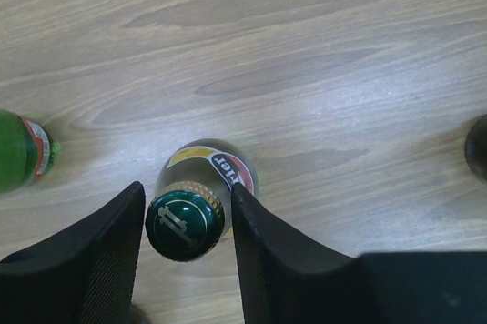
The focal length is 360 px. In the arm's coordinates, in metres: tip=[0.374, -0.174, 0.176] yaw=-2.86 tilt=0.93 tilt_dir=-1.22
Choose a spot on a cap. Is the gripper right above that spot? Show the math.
Cap: pixel (185, 219)
Spot straight below the gripper: (185, 191)
Error right in the image: about 0.004 m
Error up in the image: about -0.008 m
Image right, in the arm's axes = (cos(yaw), sin(yaw)) = (cos(-2.86), sin(-2.86)) = (-0.961, -0.278)
Image up, in the arm's axes = (-sin(yaw), cos(yaw)) = (0.278, -0.961)
Move = error right * image right + error up * image up = 0.004 * (-0.961, -0.278) + (-0.008) * (0.278, -0.961) = (-0.006, 0.007) m
Target = tip + move = (0.374, -0.174) + (-0.006, 0.007) = (0.368, -0.167) m
Distance to move = sqrt((-0.006)^2 + 0.007^2) = 0.009 m
Lined up (within 0.02 m)? 0.009 < 0.02, so yes
